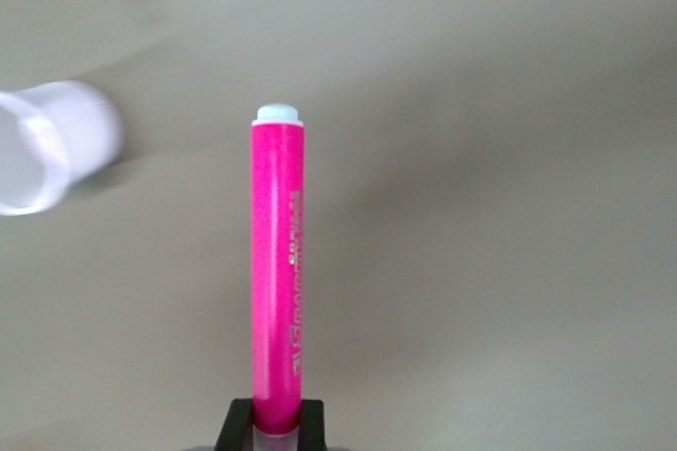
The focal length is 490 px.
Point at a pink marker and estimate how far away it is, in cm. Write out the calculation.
Location: (279, 133)
Edges: (277, 104), (277, 434)
Size in the image = 434 - 104 = 330 px
Actual size ≈ 9.8 cm
Distance from the camera = focal length · actual size / size in the image = 490 · 9.8 / 330 = 14.6 cm
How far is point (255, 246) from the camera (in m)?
0.14
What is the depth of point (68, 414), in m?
0.60
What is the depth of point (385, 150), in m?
0.41
